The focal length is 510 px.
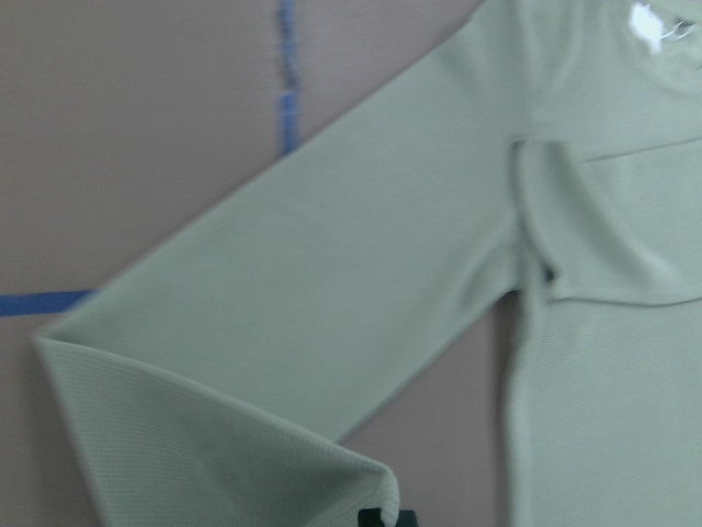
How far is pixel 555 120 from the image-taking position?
41.5 cm

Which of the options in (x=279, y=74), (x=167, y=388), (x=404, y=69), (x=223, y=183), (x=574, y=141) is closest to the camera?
(x=167, y=388)

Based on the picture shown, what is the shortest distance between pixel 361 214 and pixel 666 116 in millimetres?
357

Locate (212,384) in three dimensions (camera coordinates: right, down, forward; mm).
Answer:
(-74, 63, 270)

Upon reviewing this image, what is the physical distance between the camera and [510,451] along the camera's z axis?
0.361 m

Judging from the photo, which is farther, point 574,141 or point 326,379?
point 574,141

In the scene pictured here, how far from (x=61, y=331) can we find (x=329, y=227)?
0.499ft

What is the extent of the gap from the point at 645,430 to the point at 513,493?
157mm

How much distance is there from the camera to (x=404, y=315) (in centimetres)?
33.0

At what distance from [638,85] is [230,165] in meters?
0.398

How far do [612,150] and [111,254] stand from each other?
407mm

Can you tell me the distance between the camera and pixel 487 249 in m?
0.368

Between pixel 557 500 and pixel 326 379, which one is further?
pixel 557 500

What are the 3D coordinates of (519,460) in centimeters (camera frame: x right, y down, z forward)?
(11.9, 13.7, 36.1)

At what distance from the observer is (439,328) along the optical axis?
0.342 meters

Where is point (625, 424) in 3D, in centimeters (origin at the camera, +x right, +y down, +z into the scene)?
(22.7, 13.1, 42.2)

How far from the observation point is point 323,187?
311 mm

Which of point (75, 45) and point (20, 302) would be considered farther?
point (75, 45)

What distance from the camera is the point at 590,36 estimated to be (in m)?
0.445

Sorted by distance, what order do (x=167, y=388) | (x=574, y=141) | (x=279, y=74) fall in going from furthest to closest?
(x=574, y=141)
(x=279, y=74)
(x=167, y=388)

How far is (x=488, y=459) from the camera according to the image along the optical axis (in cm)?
35.3

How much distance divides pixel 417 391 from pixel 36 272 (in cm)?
22.5

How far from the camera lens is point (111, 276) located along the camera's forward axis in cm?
25.4
